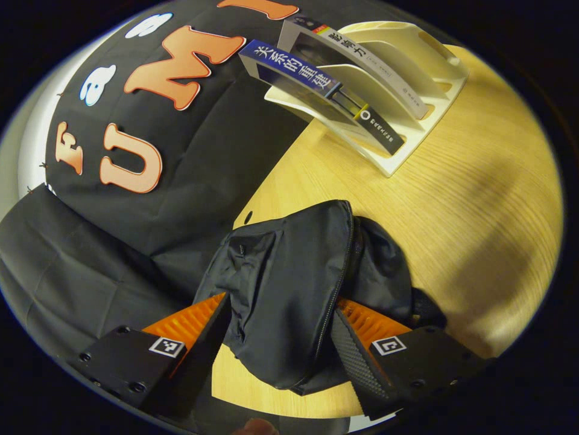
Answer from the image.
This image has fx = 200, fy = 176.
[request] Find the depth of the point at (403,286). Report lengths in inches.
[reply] about 5.1 inches
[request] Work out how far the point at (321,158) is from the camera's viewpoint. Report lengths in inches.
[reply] about 16.8 inches
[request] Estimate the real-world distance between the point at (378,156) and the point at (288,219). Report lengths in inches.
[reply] about 7.6 inches
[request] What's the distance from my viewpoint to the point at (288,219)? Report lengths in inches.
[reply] about 13.2 inches
